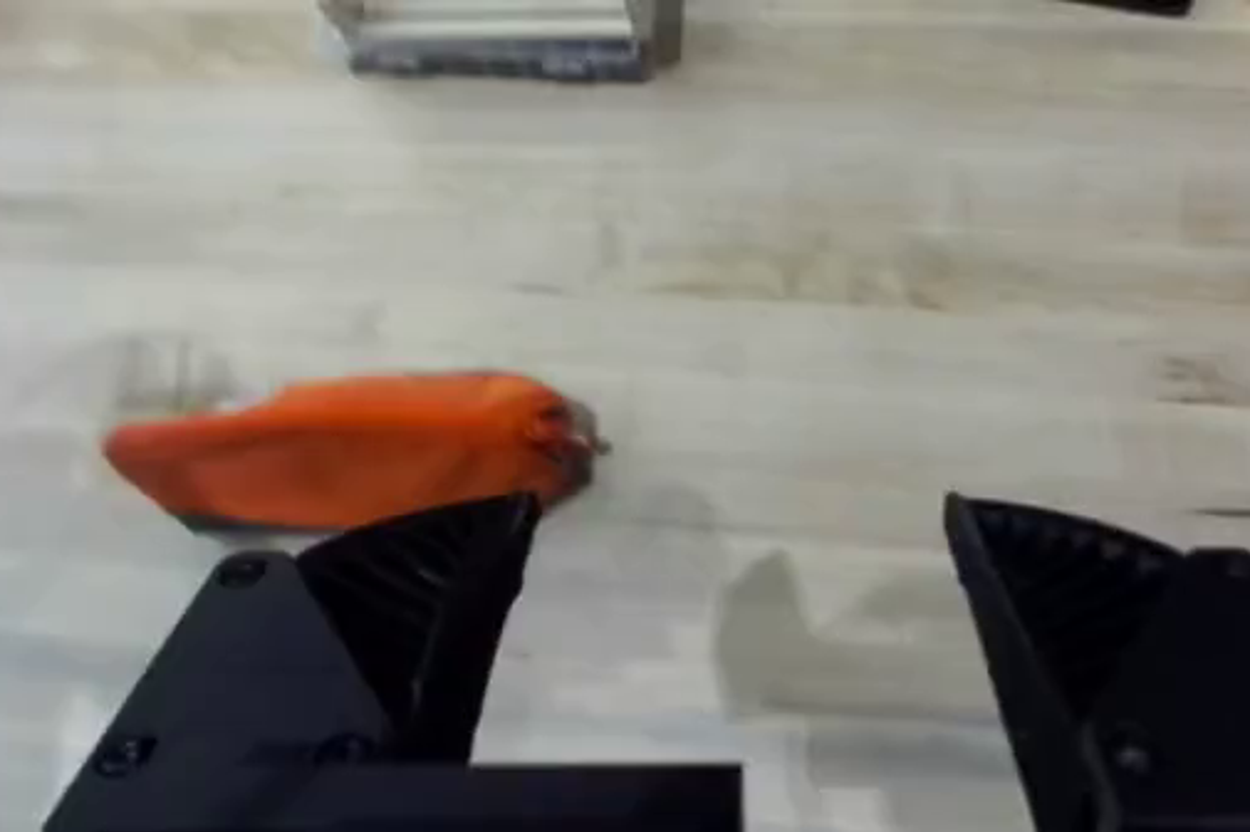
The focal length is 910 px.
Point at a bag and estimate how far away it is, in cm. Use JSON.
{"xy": [335, 446], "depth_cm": 45.7}
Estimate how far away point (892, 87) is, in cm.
54.5
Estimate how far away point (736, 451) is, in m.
0.506
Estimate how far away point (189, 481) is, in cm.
47.1
